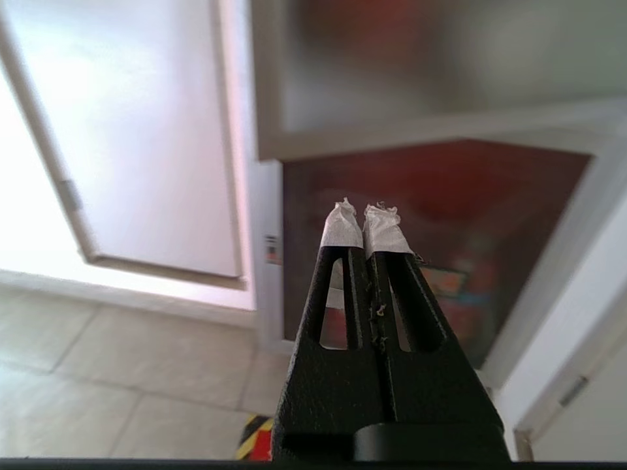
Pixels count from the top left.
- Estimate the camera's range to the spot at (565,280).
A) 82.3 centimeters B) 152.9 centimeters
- A
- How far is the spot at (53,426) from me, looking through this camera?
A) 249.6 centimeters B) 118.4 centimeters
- B
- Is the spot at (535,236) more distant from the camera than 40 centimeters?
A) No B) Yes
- B
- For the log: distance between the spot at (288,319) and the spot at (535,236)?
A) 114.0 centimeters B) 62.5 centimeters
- B
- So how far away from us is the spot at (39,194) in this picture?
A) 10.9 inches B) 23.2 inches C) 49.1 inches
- C
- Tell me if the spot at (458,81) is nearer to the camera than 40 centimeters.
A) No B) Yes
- A
